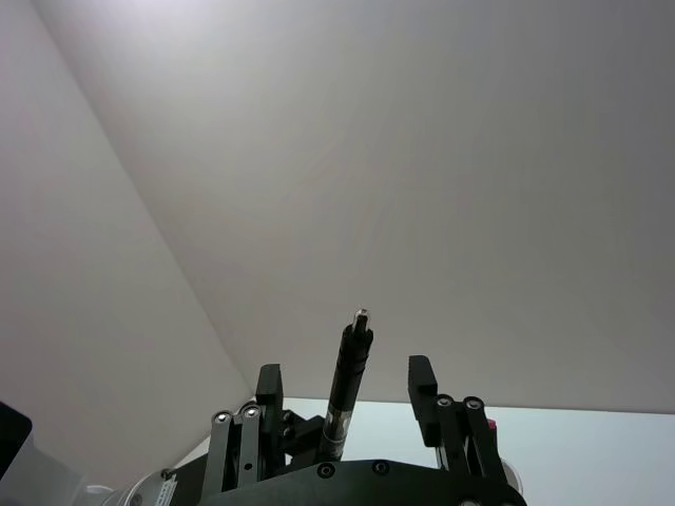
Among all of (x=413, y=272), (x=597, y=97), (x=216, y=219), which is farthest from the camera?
(x=216, y=219)

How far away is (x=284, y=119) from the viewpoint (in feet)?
2.112

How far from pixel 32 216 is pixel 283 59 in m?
0.500

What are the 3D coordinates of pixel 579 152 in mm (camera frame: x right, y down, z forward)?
(279, -117, 478)

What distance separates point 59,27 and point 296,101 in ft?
1.729

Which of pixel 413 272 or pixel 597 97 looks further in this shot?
pixel 413 272

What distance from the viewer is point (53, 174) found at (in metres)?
0.728

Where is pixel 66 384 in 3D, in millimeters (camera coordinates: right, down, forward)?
(-469, 226, 706)

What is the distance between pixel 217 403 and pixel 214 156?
1.854 feet

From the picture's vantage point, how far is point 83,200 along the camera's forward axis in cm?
76.6

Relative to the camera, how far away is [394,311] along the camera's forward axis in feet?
2.332

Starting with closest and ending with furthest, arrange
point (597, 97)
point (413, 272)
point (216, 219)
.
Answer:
1. point (597, 97)
2. point (413, 272)
3. point (216, 219)

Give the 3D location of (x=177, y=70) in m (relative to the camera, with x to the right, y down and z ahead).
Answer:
(-0.272, -0.308, 0.691)

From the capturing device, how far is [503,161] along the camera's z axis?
0.528 m

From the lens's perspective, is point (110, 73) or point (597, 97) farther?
point (110, 73)

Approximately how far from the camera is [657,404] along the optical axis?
546 mm

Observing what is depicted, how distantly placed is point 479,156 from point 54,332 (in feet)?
2.418

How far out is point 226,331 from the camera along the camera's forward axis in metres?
0.968

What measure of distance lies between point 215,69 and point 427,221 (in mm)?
413

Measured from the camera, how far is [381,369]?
790mm

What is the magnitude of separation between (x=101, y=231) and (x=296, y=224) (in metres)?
0.384

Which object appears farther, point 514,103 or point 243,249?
point 243,249

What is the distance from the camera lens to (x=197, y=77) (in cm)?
67.9
